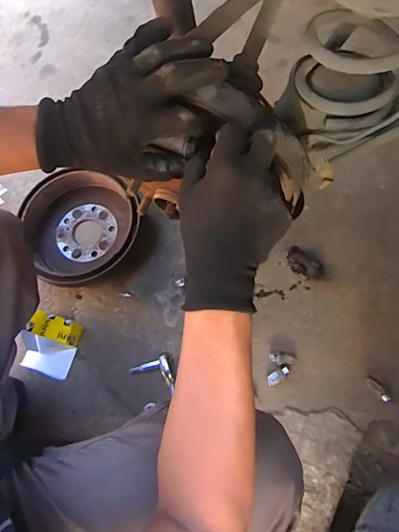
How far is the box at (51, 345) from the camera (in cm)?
75.1
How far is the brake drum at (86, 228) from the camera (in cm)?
82.8
